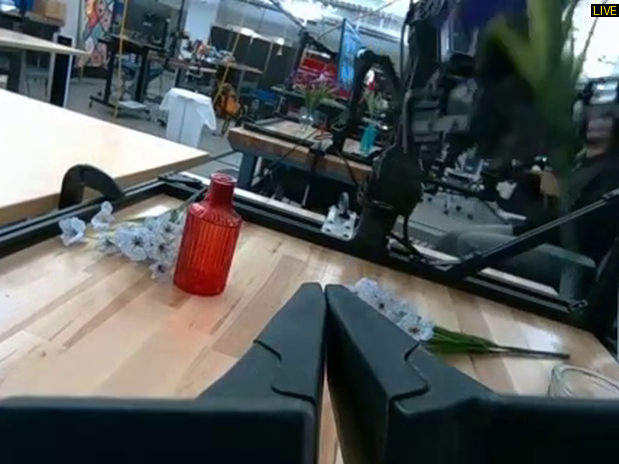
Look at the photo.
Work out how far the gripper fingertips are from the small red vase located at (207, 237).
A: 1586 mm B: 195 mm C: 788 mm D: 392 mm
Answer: D
